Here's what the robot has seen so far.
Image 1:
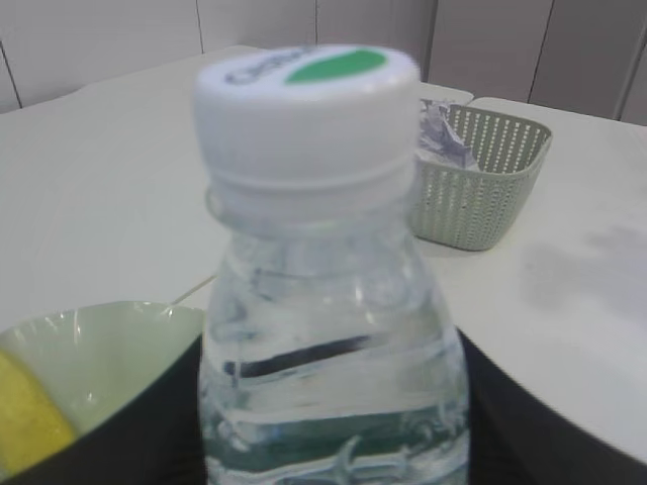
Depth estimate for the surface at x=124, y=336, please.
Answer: 34.9 cm
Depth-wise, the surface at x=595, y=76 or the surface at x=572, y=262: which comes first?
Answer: The surface at x=572, y=262
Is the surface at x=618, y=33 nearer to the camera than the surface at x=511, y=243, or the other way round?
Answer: The surface at x=511, y=243
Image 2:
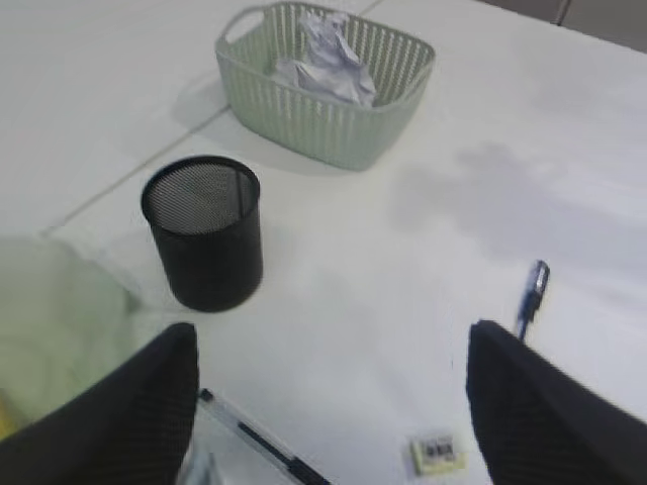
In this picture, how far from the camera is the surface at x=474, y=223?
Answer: 48.4 cm
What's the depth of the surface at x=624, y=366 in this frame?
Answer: 39.4 cm
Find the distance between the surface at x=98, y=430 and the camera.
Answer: 7.5 cm
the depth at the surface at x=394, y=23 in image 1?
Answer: 170.2 cm
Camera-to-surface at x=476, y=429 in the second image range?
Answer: 11.4 cm
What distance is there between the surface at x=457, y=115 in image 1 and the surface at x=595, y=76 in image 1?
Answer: 143.0 cm
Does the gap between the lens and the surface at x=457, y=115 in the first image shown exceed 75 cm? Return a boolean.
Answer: False
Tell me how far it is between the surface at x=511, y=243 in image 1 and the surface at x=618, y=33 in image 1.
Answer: 146.6 cm
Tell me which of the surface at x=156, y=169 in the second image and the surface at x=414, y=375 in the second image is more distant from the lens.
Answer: The surface at x=156, y=169 in the second image
